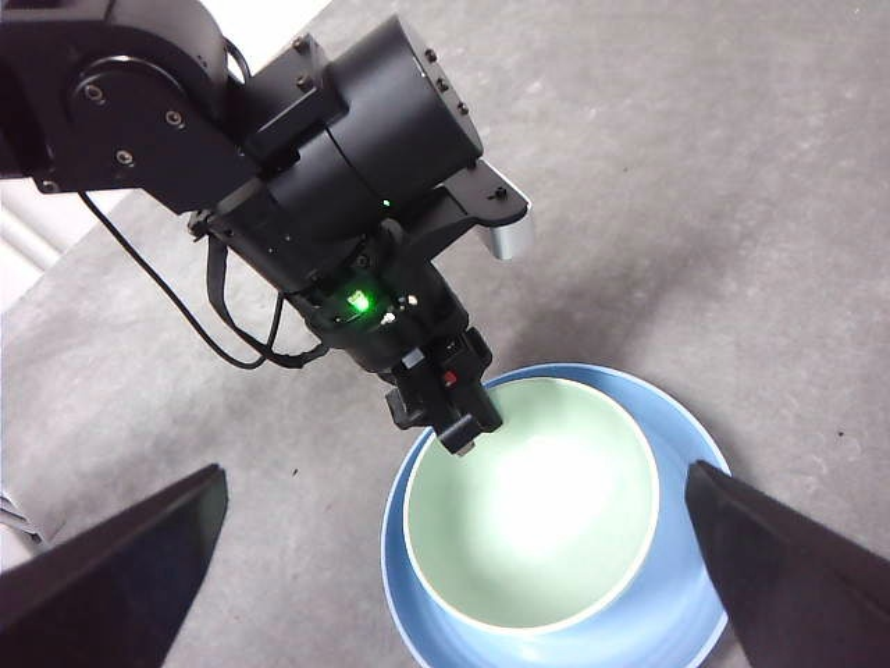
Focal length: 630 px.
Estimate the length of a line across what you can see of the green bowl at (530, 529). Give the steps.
True size ~ 13.4 cm
Edges: (432, 595), (636, 423)
Apparent size = sqrt((636 - 432)**2 + (595 - 423)**2) = 267 px
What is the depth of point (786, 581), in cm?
9.0
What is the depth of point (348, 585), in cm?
39.0
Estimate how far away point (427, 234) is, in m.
0.255
